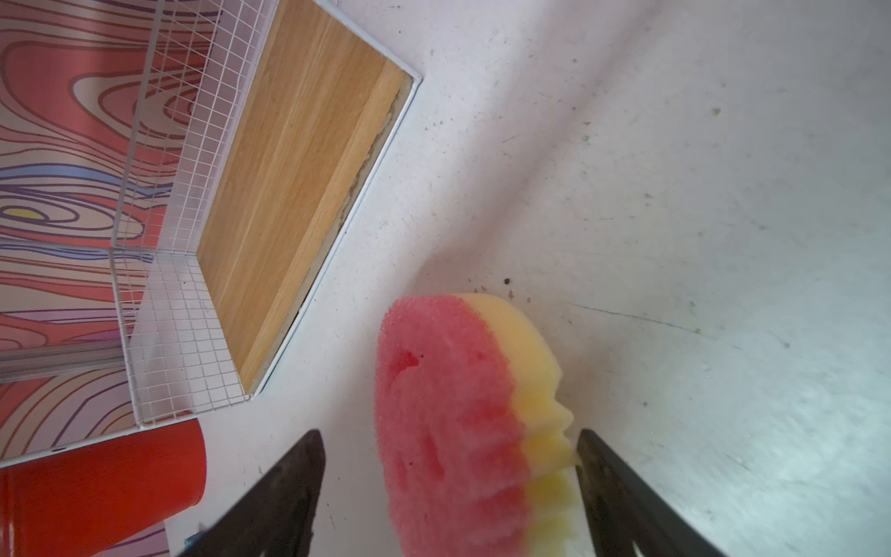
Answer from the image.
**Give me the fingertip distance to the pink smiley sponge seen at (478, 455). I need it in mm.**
Around 11 millimeters.

